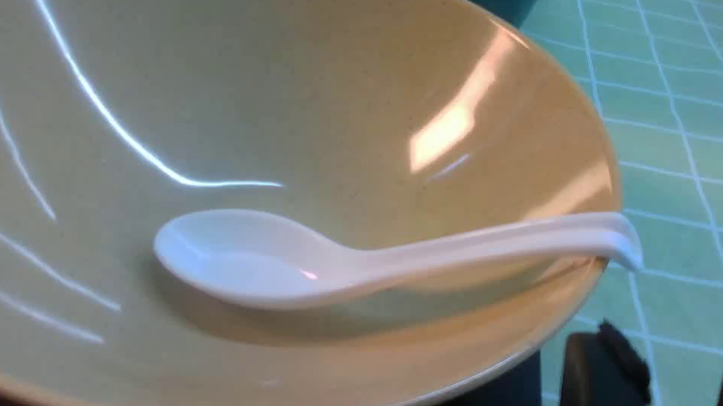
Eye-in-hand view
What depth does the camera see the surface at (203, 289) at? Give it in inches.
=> It's about 10.0in away.
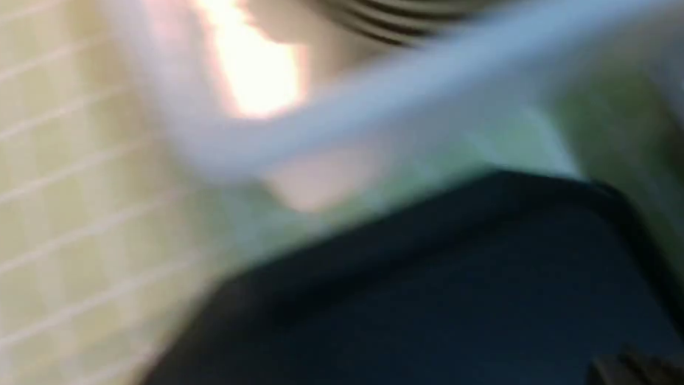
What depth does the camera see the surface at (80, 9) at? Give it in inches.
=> It's about 21.0in away.
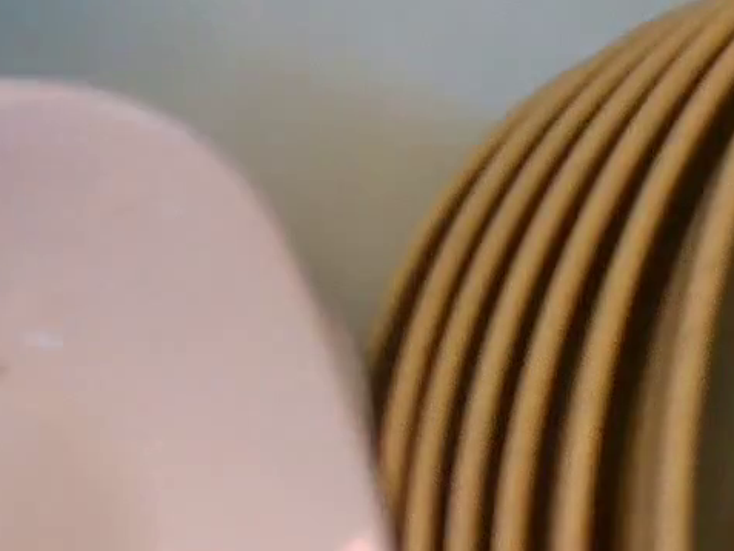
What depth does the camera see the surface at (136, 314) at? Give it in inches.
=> It's about 7.8in away.
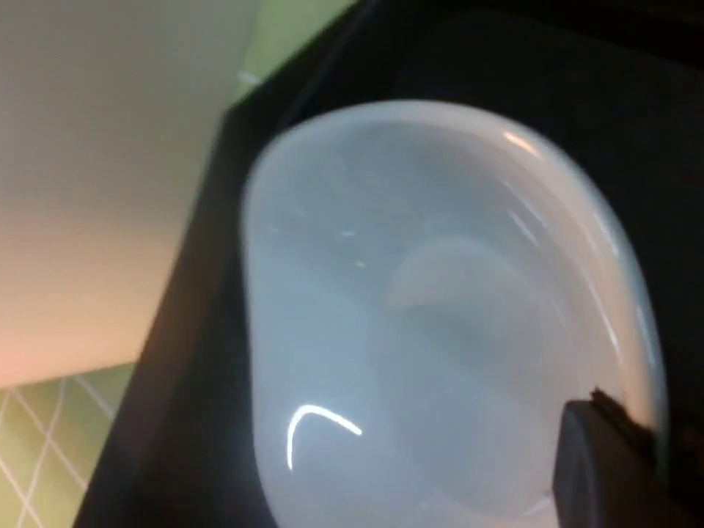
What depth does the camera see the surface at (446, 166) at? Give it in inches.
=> It's about 6.4in away.
